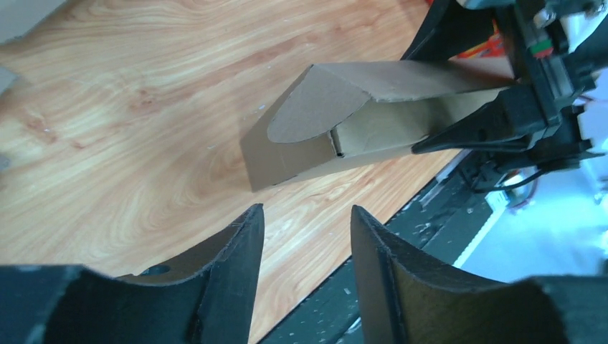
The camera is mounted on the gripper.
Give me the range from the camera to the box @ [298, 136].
17.9 centimetres.
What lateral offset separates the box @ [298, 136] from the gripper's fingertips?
Left 0.5 centimetres.
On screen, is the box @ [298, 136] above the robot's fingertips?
Yes.
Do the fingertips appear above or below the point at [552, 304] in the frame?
Above.
